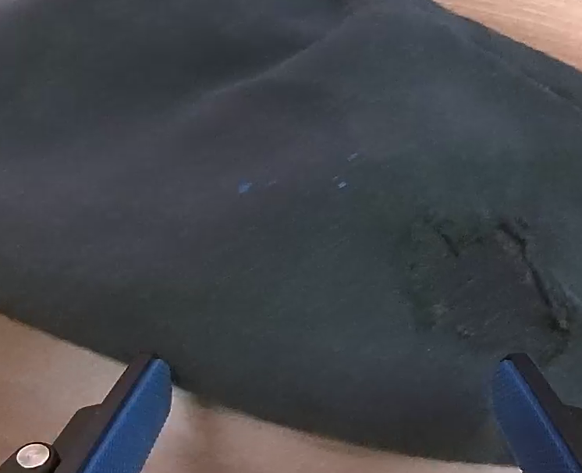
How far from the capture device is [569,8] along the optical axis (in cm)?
20.5

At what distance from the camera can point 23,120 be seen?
163mm

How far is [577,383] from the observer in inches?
4.73

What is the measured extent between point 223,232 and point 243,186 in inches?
0.56

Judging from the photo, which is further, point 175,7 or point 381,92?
point 175,7

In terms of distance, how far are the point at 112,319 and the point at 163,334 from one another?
17mm

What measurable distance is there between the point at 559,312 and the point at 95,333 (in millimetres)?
142

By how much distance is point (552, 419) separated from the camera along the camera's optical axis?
0.079 metres

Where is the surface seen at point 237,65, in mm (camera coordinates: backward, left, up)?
(-161, 19, 60)

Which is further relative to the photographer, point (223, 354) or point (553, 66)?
point (553, 66)

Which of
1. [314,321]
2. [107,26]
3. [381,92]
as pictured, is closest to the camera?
[314,321]

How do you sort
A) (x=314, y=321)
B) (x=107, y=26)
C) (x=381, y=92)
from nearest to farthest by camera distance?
(x=314, y=321) → (x=381, y=92) → (x=107, y=26)

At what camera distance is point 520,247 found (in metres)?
0.138

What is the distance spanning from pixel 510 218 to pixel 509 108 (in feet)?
0.140

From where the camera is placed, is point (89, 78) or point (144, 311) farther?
point (89, 78)

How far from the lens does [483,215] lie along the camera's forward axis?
5.51 inches

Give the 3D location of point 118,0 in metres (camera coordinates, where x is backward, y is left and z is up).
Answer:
(-0.170, 0.072, 0.095)

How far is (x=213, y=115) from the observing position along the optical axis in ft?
0.494

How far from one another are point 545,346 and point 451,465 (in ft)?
0.148

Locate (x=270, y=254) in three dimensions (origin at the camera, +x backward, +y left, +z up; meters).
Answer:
(-0.128, 0.006, -0.005)

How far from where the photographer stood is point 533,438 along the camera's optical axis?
0.273ft

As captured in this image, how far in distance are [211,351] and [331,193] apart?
0.054m

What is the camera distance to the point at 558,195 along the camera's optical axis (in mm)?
144
